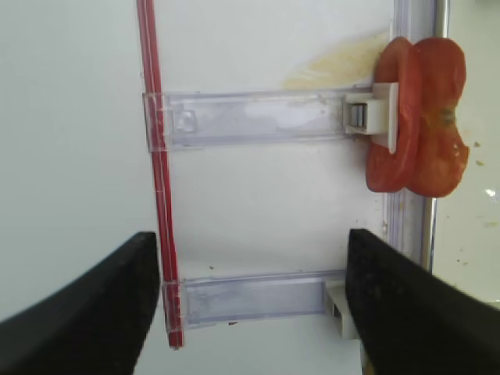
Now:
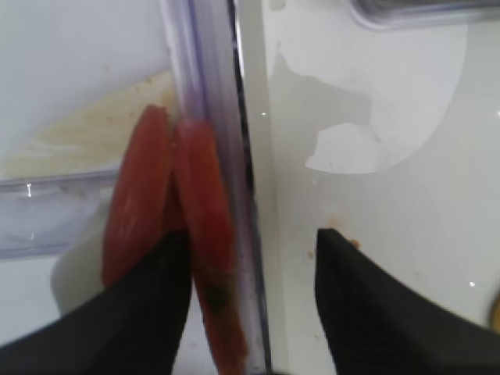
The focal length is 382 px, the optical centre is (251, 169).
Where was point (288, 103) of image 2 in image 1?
hidden
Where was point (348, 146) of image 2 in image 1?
[476, 80]
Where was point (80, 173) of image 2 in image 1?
[325, 90]
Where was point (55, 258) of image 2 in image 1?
[296, 146]
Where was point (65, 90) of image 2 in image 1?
[331, 40]
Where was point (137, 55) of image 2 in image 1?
[372, 22]
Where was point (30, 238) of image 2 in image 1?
[286, 131]
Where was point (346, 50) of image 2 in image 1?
[478, 26]
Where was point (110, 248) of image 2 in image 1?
[401, 87]
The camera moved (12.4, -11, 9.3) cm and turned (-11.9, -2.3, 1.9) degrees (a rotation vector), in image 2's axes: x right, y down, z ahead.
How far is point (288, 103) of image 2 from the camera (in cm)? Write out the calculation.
Same point in image 1: hidden, so can't triangulate
Depth: about 13.8 cm
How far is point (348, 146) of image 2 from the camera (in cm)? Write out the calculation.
Same point in image 1: (476, 80)
Lens distortion: small
Corrected for the turn = (476, 80) rotated by (11.9, 2.3, -1.9) degrees = (511, -22)
Shift in y = -22 - 146 = -168 px
Pixels from centre = -22 - 169 = -191 px
Depth = (focal length * move down - pixels from centre * move ahead) / shift = (382 * (-11) - (-191) * 9.3) / (-168) = (-4202 - (-1776.3)) / (-168) = -2425.7 / (-168) = 14.4 cm
